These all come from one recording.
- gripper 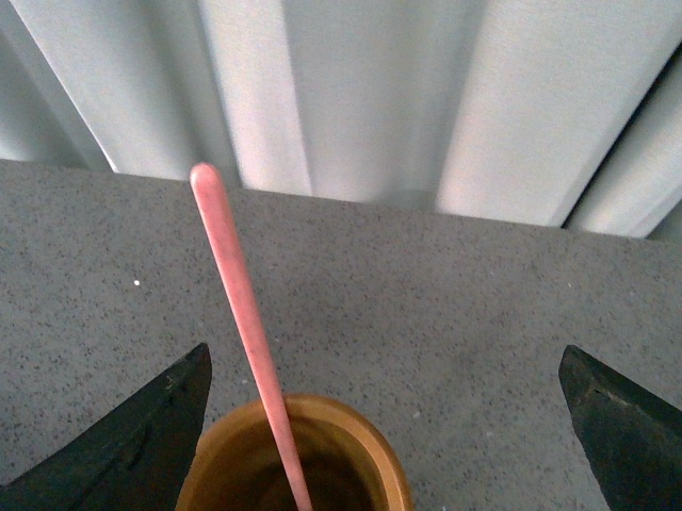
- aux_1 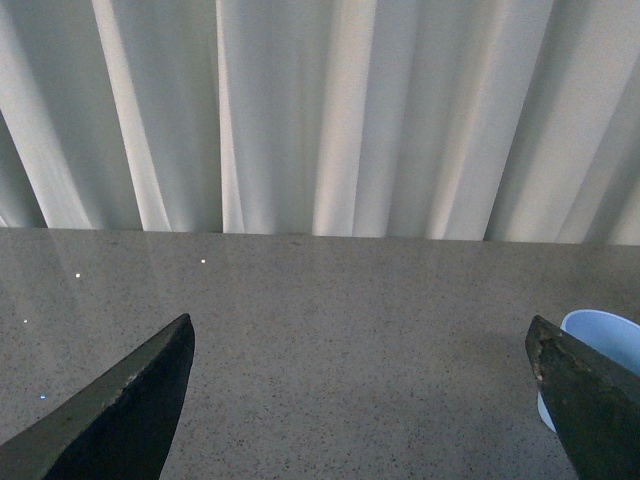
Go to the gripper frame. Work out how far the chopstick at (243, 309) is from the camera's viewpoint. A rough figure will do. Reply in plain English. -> The chopstick at (243, 309) lies at roughly 5 inches from the camera.
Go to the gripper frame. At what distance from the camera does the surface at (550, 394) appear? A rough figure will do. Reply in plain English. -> Along the camera's viewing axis, the surface at (550, 394) is 11 inches out.
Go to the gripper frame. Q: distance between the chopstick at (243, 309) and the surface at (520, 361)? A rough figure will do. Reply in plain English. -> The estimated distance from the surface at (520, 361) to the chopstick at (243, 309) is 10 inches.
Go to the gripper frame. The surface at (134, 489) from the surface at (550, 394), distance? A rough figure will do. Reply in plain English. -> The surface at (134, 489) and the surface at (550, 394) sit about 11 inches from each other.
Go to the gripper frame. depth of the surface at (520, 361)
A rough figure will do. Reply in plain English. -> The z-distance from the camera to the surface at (520, 361) is 12 inches.
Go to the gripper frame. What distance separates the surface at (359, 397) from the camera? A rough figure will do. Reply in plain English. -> Along the camera's viewing axis, the surface at (359, 397) is 11 inches out.
